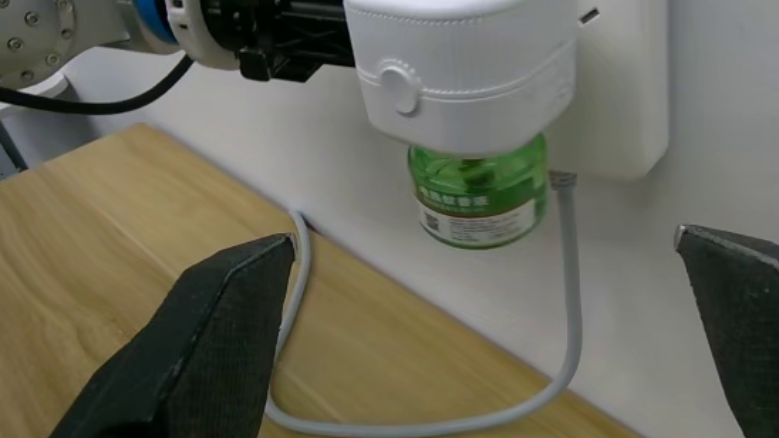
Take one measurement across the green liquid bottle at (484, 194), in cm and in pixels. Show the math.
Actual span: about 4.5 cm
Endpoints: (418, 200), (548, 189)
Span in the image = sqrt((548 - 418)^2 + (200 - 189)^2) = 130 px
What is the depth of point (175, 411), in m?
0.060
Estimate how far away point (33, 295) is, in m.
0.446
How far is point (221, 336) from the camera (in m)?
0.071
